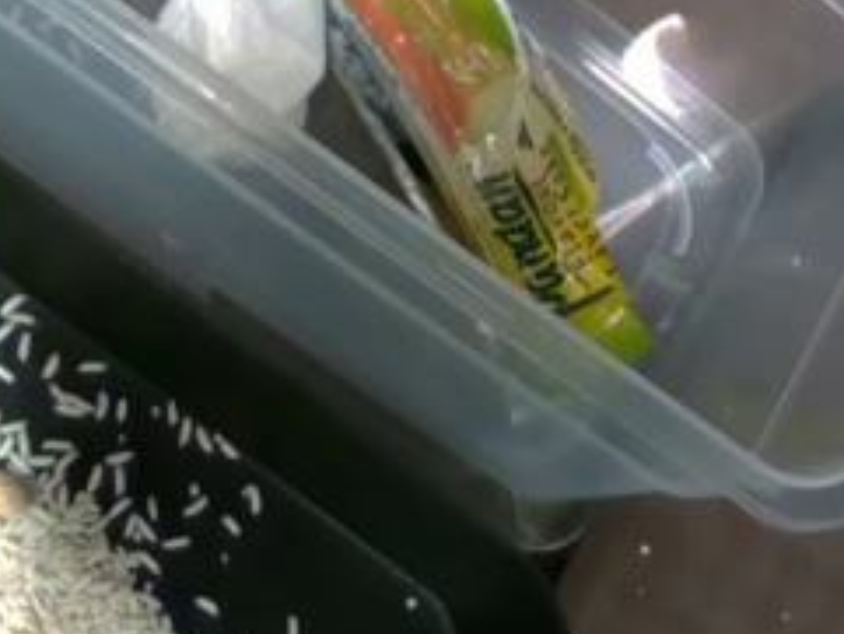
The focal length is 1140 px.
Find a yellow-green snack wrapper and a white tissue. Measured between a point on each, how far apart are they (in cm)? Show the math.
Yellow-green snack wrapper: pixel (464, 85), depth: about 27.7 cm
White tissue: pixel (243, 12), depth: about 25.1 cm
Gap across the image: about 5.3 cm
Depth gap = 27.7 - 25.1 = 2.6 cm
Distance = sqrt(gap across the image^2 + depth gap^2) = sqrt(5.3^2 + 2.6^2) = 5.9 cm
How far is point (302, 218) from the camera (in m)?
0.196
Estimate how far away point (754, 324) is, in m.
0.261
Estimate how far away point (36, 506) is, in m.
0.256
